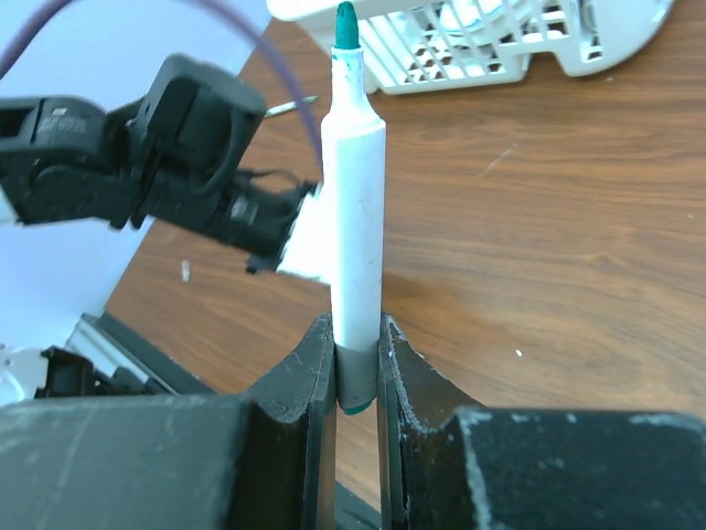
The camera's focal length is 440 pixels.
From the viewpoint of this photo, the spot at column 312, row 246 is 33.0 centimeters away.
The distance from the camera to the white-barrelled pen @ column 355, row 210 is 9.0 centimeters.
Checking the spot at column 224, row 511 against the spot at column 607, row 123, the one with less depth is the spot at column 224, row 511.
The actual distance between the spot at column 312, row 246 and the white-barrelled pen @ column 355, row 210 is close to 24.3 centimeters.
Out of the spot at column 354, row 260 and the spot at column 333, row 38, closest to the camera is the spot at column 354, row 260.
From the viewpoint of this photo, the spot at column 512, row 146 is 42.3 centimeters away.
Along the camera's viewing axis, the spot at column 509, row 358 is 34.5 centimeters out.
